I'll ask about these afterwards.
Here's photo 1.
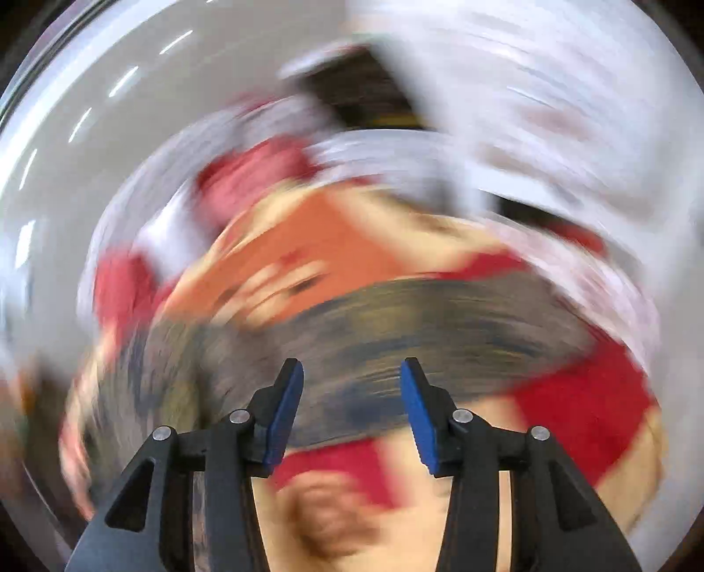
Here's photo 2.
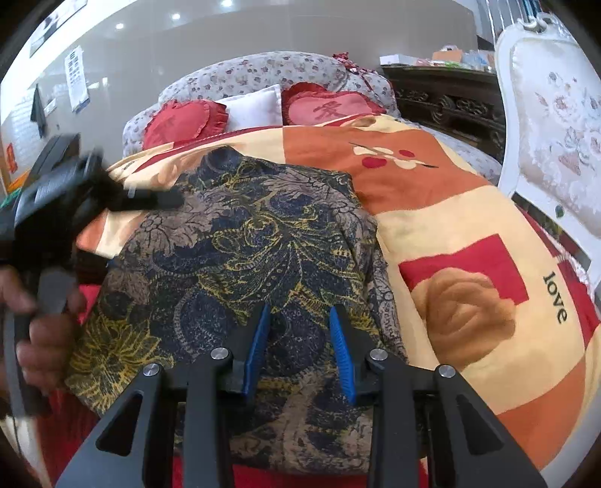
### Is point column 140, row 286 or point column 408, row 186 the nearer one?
Point column 140, row 286

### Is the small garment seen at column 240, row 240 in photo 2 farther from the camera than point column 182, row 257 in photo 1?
No

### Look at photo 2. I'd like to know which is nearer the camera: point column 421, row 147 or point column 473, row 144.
Point column 421, row 147

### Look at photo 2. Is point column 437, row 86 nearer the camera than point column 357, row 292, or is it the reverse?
Point column 357, row 292

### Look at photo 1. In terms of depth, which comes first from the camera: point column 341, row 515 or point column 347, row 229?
Point column 341, row 515

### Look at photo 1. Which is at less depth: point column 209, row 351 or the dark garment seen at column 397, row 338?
The dark garment seen at column 397, row 338

